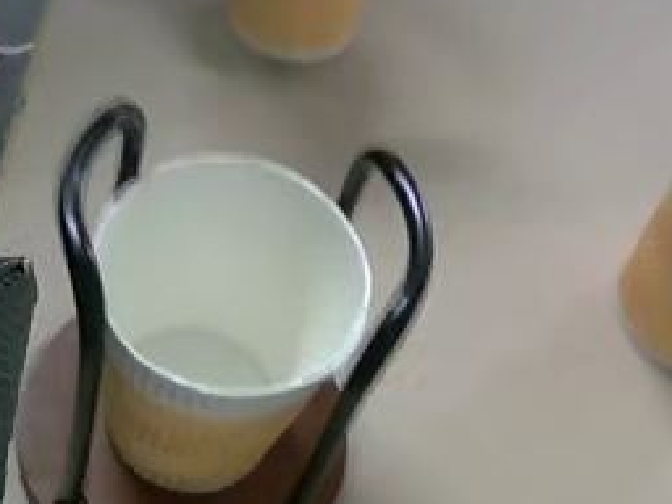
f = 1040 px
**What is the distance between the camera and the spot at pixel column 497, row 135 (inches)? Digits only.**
17.6

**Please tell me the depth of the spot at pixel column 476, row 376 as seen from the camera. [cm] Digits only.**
37.6

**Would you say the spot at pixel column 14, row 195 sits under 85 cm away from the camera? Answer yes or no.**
yes

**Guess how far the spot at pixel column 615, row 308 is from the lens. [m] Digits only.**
0.410

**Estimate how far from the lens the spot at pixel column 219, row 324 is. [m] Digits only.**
0.333

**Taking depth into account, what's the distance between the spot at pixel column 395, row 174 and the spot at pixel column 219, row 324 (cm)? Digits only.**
9.9

